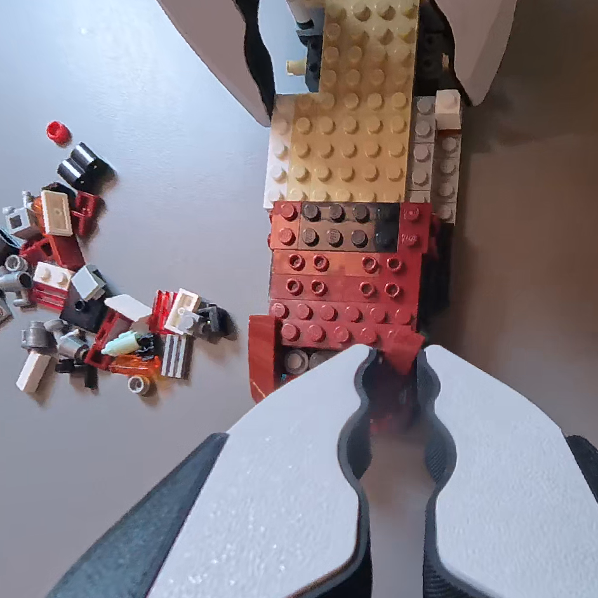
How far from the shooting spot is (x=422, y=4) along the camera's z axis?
0.617 feet

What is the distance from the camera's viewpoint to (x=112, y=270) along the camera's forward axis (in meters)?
0.227

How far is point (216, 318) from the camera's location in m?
0.197

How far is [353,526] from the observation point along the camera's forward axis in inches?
2.83

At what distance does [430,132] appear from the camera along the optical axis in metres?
0.175

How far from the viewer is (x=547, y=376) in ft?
0.523

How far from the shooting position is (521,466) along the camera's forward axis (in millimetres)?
78

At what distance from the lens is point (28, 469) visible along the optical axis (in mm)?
220
